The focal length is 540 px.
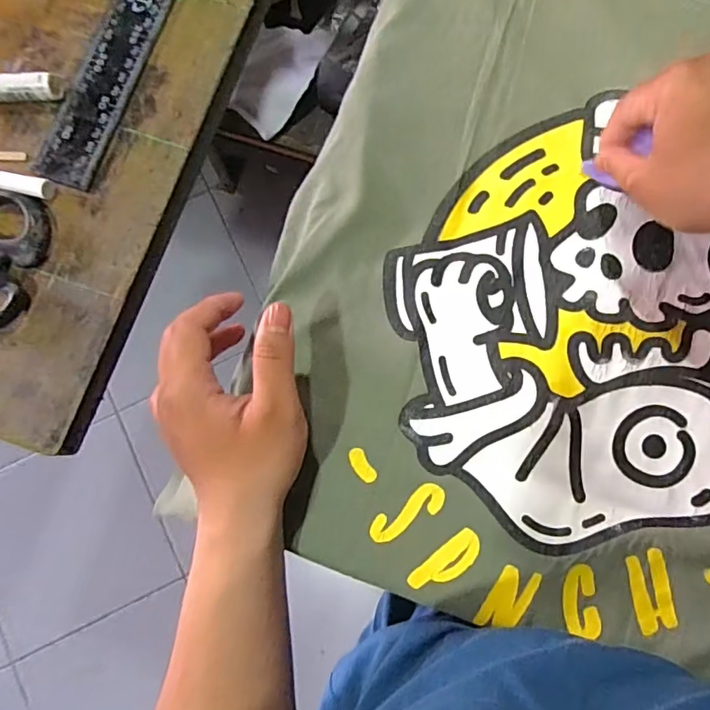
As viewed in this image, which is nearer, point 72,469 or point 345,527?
point 345,527

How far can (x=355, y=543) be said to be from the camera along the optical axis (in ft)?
0.997

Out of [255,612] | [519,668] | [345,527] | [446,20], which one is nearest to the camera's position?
[519,668]

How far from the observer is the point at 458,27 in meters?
0.336

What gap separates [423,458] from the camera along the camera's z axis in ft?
0.991

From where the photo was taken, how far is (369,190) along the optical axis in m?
0.324

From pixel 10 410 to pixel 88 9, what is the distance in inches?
10.47

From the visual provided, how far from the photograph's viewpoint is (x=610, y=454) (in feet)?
0.926

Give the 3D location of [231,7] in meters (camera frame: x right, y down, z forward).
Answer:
(-0.078, -0.231, 0.375)

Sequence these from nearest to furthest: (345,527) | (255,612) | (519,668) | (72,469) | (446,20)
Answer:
(519,668)
(255,612)
(345,527)
(446,20)
(72,469)

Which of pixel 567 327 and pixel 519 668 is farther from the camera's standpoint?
pixel 567 327

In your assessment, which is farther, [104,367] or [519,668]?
[104,367]

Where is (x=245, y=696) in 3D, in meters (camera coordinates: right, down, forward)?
(-0.052, 0.171, 0.281)

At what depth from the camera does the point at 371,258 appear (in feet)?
1.055

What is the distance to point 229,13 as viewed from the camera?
374mm

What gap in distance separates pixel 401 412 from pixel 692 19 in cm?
30.4

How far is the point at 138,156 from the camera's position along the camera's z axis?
1.203ft

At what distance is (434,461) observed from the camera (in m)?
0.300

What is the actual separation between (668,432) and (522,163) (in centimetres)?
18.1

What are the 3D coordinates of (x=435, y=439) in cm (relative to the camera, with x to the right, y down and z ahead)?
(4.8, 4.8, 30.2)

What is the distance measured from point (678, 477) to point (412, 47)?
0.995 feet

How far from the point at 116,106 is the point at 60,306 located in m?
0.134

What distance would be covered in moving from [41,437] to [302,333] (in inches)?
6.52
